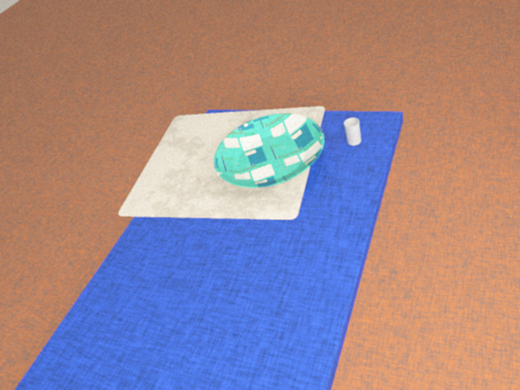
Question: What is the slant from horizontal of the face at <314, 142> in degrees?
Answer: 32

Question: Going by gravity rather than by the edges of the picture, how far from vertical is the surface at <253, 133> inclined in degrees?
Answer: 60

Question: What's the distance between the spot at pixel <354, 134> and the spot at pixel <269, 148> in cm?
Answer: 19

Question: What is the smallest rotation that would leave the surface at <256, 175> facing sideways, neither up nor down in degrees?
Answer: 90

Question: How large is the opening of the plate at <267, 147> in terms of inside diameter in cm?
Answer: 24

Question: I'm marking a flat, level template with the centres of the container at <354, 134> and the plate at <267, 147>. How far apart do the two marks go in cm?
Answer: 18

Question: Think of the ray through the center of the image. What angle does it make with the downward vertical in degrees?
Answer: 48

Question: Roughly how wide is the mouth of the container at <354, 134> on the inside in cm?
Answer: 3

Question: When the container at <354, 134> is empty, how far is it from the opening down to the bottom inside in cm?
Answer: 4

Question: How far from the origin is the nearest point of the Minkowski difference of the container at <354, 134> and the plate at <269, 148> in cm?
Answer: 5

